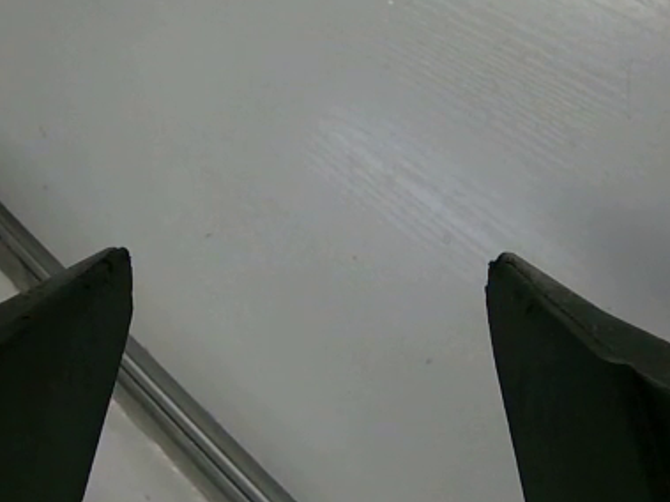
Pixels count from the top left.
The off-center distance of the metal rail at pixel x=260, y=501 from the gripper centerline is 1.5 in to the left.
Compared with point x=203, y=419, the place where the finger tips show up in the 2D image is higher.
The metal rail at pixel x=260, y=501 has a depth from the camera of 16.4 in.
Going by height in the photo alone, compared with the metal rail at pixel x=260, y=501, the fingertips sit higher.
